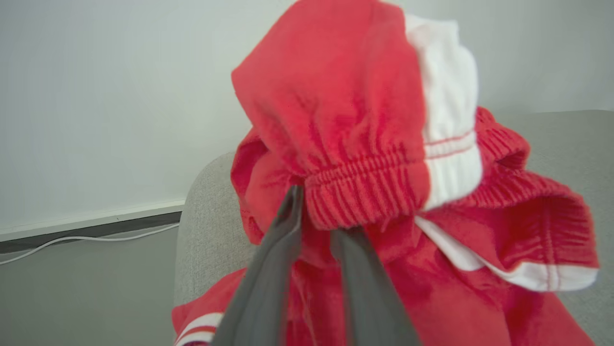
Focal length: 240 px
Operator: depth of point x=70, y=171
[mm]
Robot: Approximately 417 mm
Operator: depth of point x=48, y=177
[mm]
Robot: Approximately 412 mm
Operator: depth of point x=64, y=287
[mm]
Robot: Approximately 410 mm
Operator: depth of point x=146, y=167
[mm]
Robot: Approximately 453 mm
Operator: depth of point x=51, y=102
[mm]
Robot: Approximately 336 mm
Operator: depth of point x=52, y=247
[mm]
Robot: Approximately 460 mm
